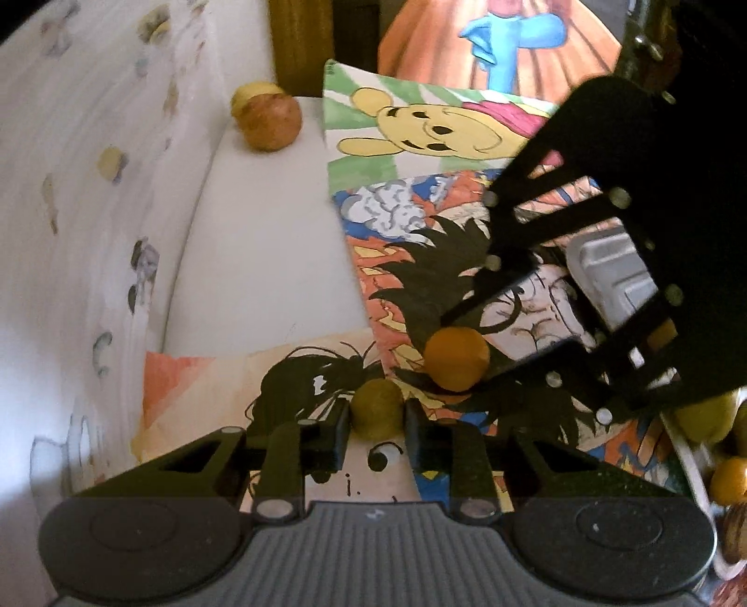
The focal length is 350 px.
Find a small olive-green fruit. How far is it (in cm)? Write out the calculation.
Location: (376, 407)
Endpoints: (377, 378), (377, 442)
Size in the image = 442 - 378 = 64 px
Actual size: about 3.0 cm
Depth = focal length * actual size / size in the image = 350 * 3.0 / 64 = 16.4 cm
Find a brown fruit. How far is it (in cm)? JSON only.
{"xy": [272, 123], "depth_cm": 27.8}
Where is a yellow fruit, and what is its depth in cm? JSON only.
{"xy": [252, 94], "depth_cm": 29.1}
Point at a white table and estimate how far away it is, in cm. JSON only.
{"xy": [262, 243], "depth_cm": 23.4}
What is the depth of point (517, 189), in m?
0.128
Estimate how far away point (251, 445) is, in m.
0.097
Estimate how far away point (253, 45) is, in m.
0.292
